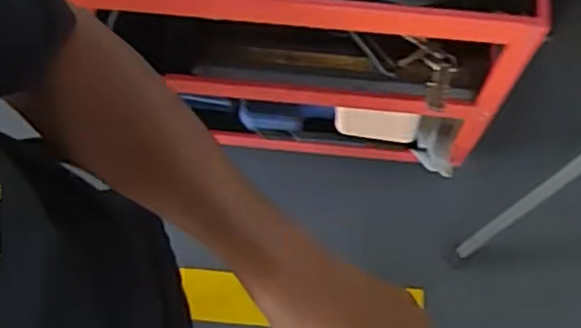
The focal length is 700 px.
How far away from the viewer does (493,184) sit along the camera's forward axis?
1.52 m

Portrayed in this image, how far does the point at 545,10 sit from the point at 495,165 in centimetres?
73.3

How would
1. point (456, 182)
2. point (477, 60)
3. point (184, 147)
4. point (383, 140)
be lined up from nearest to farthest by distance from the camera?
point (184, 147), point (477, 60), point (383, 140), point (456, 182)

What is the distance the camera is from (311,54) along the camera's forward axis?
117.3cm

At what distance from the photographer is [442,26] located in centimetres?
86.6

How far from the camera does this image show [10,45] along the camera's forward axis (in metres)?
0.41

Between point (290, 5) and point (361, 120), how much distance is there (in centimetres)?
53.2

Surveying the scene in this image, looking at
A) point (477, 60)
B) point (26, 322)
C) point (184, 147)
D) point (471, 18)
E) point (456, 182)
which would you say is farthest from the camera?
point (456, 182)

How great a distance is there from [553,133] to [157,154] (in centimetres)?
126.4

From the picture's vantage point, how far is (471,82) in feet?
3.67

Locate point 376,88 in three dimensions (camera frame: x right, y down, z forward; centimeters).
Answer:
(14.3, -12.6, 115.2)

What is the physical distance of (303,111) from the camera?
4.635 feet

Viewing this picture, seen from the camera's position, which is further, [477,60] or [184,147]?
[477,60]

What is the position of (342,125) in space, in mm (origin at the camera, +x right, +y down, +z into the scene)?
(105, -77, 1394)

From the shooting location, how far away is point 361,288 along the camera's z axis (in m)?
0.40

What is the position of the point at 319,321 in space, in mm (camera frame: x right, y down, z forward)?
(16, 84, 381)

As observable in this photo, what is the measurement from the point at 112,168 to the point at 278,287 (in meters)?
0.13

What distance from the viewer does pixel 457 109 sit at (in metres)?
1.14

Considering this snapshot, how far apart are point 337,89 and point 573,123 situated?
1.999ft

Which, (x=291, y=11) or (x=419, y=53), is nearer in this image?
(x=291, y=11)

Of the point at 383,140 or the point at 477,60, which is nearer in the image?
the point at 477,60

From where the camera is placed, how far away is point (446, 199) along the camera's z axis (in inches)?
61.82

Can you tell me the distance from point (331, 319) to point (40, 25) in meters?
0.23
